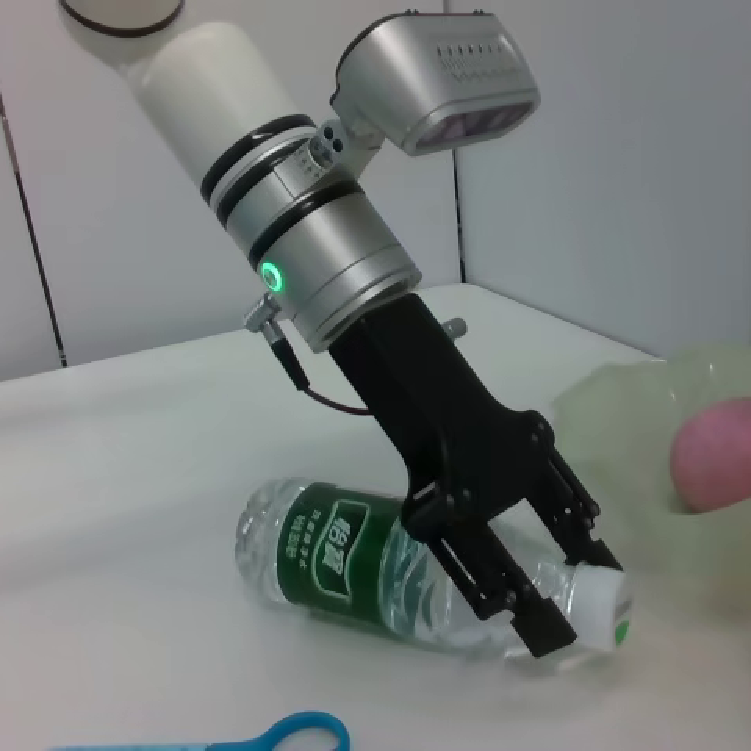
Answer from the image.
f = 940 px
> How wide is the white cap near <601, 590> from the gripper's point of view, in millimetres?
Roughly 25 millimetres.
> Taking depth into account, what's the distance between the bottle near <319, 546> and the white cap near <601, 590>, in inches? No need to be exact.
That's roughly 5 inches.
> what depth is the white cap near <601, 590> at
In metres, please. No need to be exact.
Approximately 0.38 metres.
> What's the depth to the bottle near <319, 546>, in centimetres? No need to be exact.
The bottle near <319, 546> sits about 42 centimetres away.
